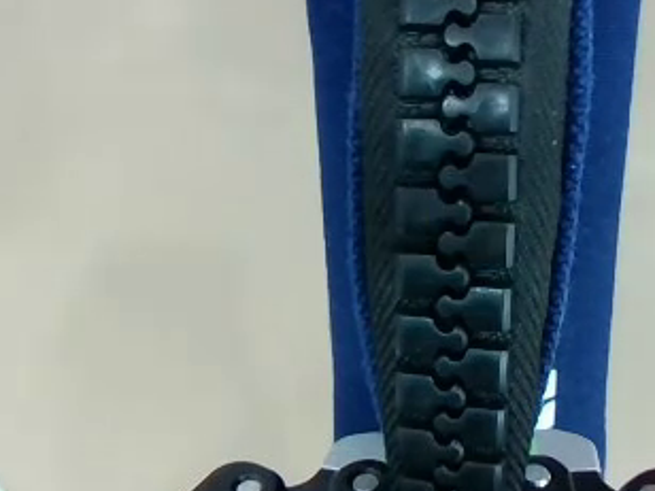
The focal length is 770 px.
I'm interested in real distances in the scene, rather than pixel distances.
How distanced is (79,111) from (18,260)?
8.9 cm

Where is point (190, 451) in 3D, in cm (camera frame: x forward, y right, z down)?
(41.2, -7.7, 11.3)

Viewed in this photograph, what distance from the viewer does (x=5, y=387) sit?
0.419 metres

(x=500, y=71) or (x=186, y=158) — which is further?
(x=186, y=158)

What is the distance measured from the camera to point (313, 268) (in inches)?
14.93

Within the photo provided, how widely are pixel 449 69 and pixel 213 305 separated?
328mm

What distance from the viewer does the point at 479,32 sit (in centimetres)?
7.3

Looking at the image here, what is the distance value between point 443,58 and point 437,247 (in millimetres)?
19

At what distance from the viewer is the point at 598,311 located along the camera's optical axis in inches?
5.00

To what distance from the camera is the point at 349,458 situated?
119mm

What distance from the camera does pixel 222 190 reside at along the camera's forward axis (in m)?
0.376

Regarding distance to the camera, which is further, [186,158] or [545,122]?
[186,158]

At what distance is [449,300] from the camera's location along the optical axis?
3.15 inches

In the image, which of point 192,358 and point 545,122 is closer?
point 545,122

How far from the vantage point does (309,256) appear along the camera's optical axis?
0.378m

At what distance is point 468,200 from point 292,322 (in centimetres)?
31.5

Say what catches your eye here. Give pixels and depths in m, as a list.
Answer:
- thick black zipper [460,77]: 0.074 m

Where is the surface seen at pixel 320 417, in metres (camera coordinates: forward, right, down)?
(0.398, -0.005, 0.090)
